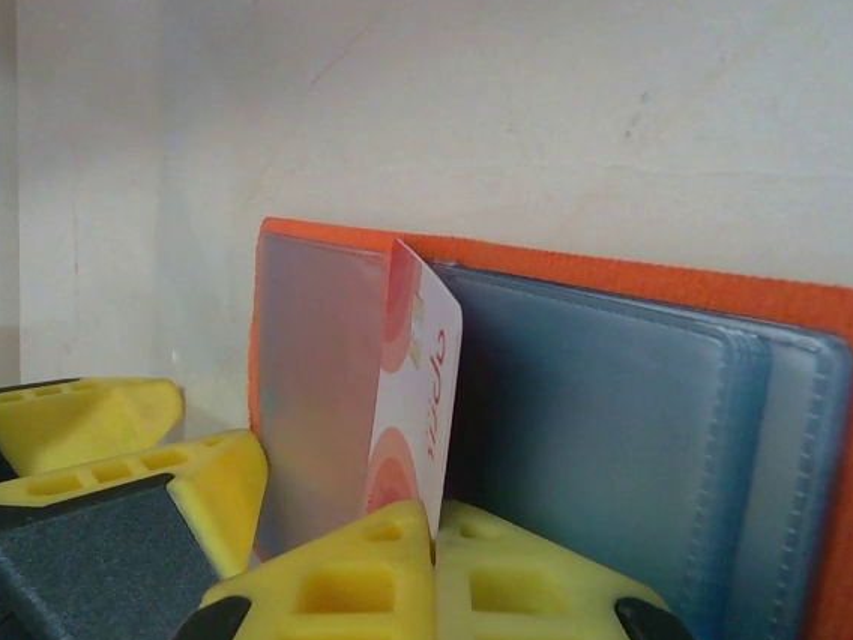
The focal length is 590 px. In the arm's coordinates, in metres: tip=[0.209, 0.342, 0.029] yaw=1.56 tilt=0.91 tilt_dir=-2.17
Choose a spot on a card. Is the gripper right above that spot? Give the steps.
Card: pixel (425, 368)
Where the gripper would land: (508, 508)
Gap right in the picture ≈ 0.000 m
Gap up in the picture ≈ 0.026 m
Picture right, in the arm's axes = (cos(yaw), sin(yaw)) = (cos(1.56), sin(1.56)) = (0.011, 1.000)
Picture up, in the arm's axes = (-sin(yaw), cos(yaw)) = (-1.000, 0.011)
Move = gap right · picture right + gap up · picture up = 0.000 · (0.011, 1.000) + 0.026 · (-1.000, 0.011) = (-0.026, 0.000) m
New position = tip + move = (0.209, 0.342) + (-0.026, 0.000) = (0.183, 0.342) m
Length of the move = √((-0.026)² + 0.000²) = 0.026 m
Lined up (within 0.02 m)? 0.026 ≥ 0.02, so no
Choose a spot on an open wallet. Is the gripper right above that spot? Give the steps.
Open wallet: pixel (593, 398)
Where the gripper would land: (508, 508)
Gap right in the picture ≈ 0.023 m
Gap up in the picture ≈ 0.023 m
Picture right, in the arm's axes = (cos(yaw), sin(yaw)) = (cos(1.56), sin(1.56)) = (0.011, 1.000)
Picture up, in the arm's axes = (-sin(yaw), cos(yaw)) = (-1.000, 0.011)
Move = gap right · picture right + gap up · picture up = 0.023 · (0.011, 1.000) + 0.023 · (-1.000, 0.011) = (-0.023, 0.023) m
New position = tip + move = (0.209, 0.342) + (-0.023, 0.023) = (0.186, 0.365) m
Length of the move = √((-0.023)² + 0.023²) = 0.033 m
Lined up (within 0.02 m)? 0.033 ≥ 0.02, so no
